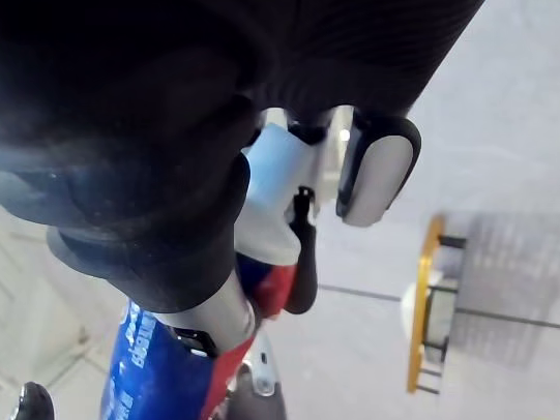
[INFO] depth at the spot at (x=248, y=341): 11 cm
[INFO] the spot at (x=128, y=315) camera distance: 10 cm
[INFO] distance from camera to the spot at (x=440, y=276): 48 cm
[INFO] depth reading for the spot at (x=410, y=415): 77 cm
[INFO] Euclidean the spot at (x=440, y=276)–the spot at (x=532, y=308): 14 cm
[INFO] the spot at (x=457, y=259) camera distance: 48 cm
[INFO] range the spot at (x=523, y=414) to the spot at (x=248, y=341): 77 cm
